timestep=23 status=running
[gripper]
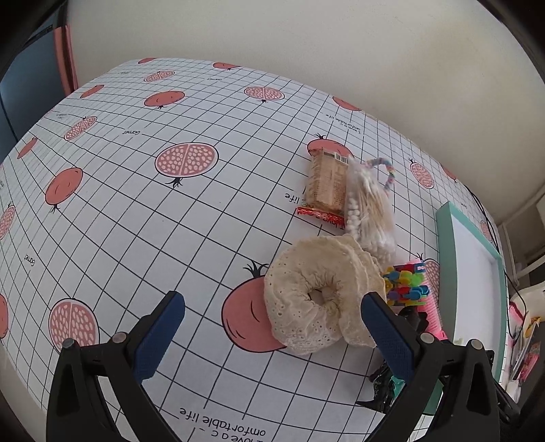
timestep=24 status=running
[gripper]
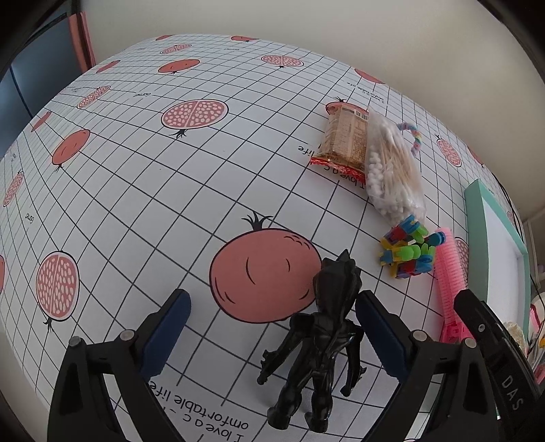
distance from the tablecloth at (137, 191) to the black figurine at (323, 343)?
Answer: 168 millimetres
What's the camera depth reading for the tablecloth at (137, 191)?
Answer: 142 millimetres
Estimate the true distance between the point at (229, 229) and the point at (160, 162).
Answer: 90 millimetres
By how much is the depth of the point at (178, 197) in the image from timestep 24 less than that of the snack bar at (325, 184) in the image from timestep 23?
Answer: 53 millimetres
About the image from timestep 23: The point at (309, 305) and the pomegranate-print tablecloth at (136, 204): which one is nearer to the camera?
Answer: the point at (309, 305)
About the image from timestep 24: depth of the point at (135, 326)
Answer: 104 millimetres
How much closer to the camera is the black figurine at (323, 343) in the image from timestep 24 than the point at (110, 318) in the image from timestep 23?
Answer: 36 millimetres
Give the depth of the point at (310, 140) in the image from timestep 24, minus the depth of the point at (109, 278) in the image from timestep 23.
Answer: 47 millimetres
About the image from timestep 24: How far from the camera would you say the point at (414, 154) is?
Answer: 190 millimetres
